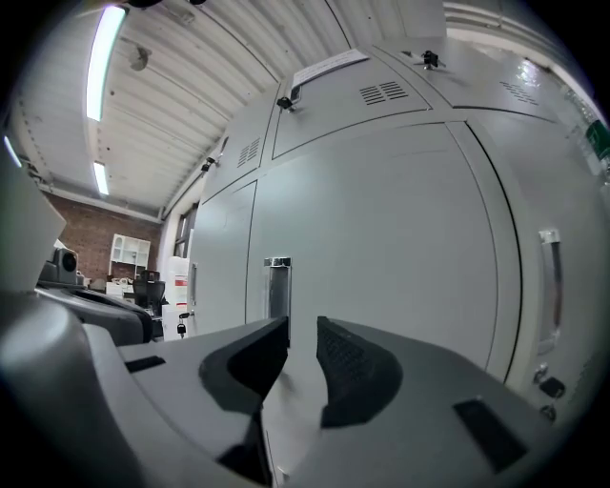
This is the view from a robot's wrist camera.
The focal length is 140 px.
Locate a handle and estimate the distance from the camera (millimetres). (x=277, y=284), 170 mm
Is it the spot at pixel (x=232, y=145) or the spot at pixel (x=334, y=254) that's closer to the camera? Answer in a sentence. From the camera's viewpoint, the closer of the spot at pixel (x=232, y=145) and the spot at pixel (x=334, y=254) is the spot at pixel (x=334, y=254).
Is the spot at pixel (x=408, y=278) farther from the camera than the spot at pixel (x=319, y=277), or is it the other way around? Answer in a sentence. Of the spot at pixel (x=408, y=278) and the spot at pixel (x=319, y=277), the one sitting further away is the spot at pixel (x=319, y=277).
